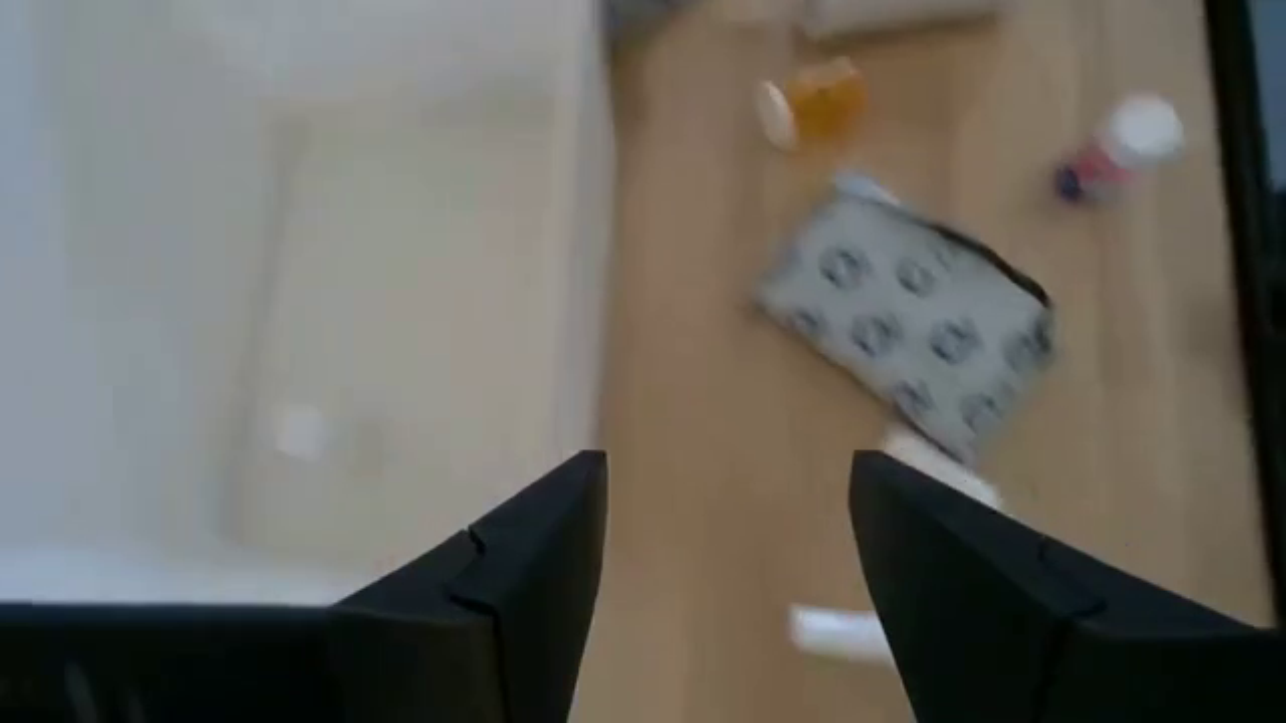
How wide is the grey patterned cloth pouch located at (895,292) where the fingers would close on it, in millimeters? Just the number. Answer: 114
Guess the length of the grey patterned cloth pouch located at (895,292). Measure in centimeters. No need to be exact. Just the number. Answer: 18
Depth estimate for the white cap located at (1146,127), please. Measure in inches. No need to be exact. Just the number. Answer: 16
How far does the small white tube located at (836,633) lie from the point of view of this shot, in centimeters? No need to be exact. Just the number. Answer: 39
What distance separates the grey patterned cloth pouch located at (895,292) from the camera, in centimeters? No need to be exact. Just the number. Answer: 42
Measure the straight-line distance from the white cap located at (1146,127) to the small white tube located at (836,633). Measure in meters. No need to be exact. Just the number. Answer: 0.37
